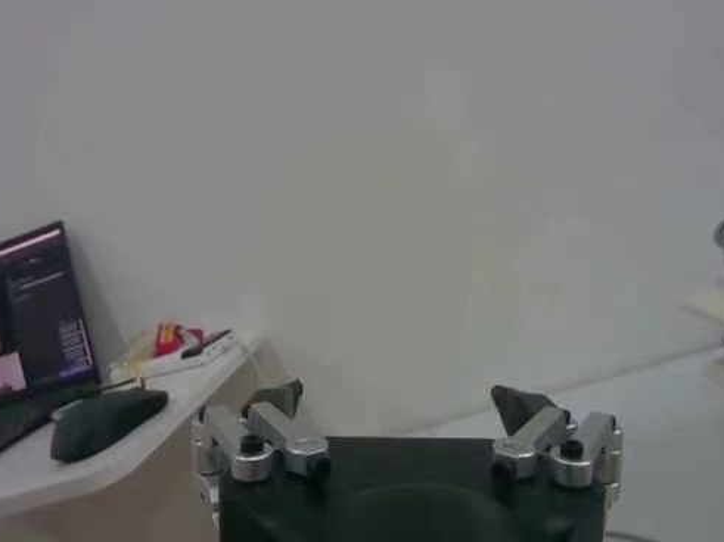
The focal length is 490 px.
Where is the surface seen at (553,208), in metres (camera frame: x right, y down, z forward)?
(0.250, -0.082, 0.624)

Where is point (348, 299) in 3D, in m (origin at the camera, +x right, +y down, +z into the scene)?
(-0.018, 0.041, 0.690)

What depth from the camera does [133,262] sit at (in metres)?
0.74

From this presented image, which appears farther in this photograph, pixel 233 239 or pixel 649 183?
pixel 233 239

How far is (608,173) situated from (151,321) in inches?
26.82

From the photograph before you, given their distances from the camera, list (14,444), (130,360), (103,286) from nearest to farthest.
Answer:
(14,444)
(130,360)
(103,286)

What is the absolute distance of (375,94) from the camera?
0.64 meters

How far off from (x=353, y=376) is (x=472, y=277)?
224 millimetres

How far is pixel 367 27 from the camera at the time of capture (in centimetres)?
62.2

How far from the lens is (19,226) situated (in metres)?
0.76

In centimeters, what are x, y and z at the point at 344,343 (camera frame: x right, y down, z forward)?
(-2.5, 10.5, 70.2)

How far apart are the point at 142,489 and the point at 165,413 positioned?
0.40 meters

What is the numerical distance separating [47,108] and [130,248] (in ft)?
0.77

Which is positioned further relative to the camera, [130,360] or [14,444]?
[130,360]

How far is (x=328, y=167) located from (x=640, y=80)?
0.41m

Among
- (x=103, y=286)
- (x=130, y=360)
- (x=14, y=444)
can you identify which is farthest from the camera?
(x=103, y=286)

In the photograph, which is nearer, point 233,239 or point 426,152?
point 426,152

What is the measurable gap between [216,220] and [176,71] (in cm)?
21.0

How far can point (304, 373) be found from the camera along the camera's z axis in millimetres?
720

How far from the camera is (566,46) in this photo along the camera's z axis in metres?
0.59

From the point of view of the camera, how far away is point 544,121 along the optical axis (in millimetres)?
607

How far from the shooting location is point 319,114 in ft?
2.14

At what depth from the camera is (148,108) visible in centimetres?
69.3
